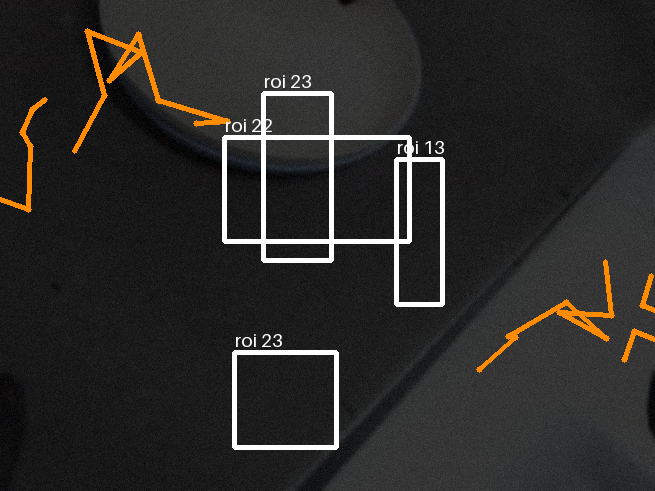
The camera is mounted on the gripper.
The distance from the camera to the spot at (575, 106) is 60.0 centimeters.
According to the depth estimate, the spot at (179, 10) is 53.6 centimeters from the camera.
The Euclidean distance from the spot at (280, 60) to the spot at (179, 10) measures 7.2 centimeters.
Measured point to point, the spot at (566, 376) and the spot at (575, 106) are 21.8 centimeters apart.
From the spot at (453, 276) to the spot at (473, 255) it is 2.1 centimeters.
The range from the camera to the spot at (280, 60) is 53.8 centimeters.
